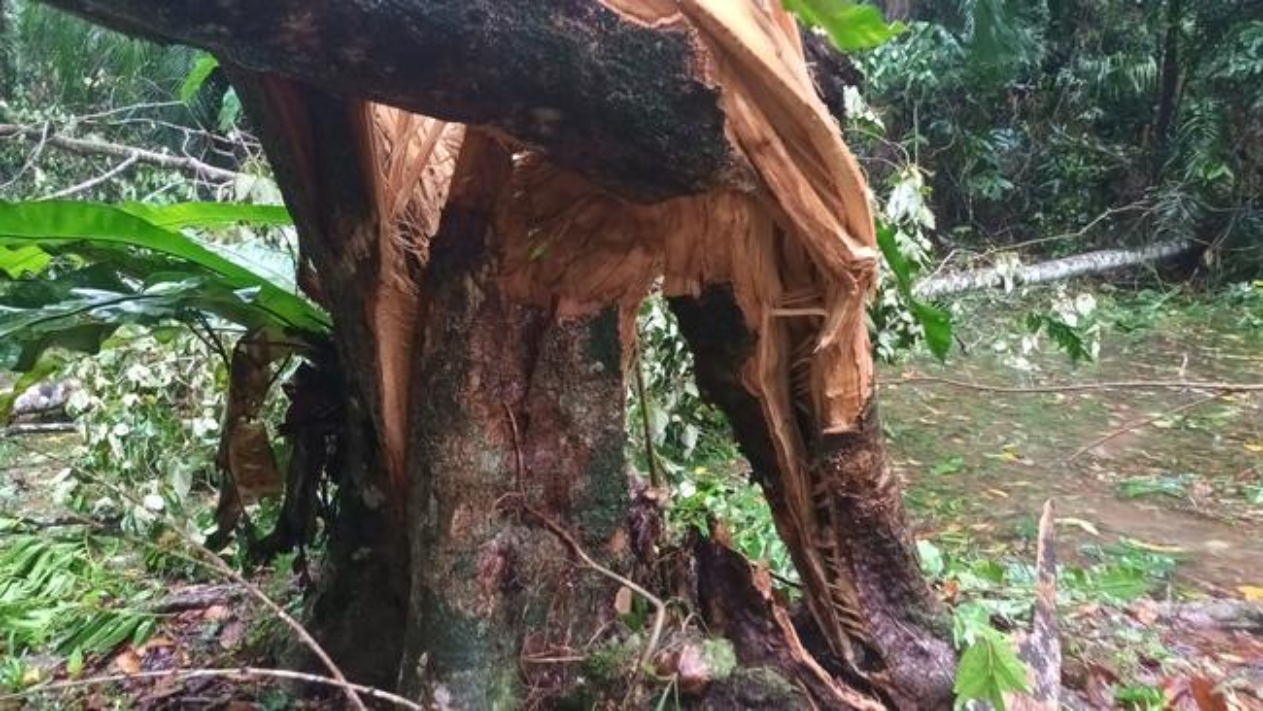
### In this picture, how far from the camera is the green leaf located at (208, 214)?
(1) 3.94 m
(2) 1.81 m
1

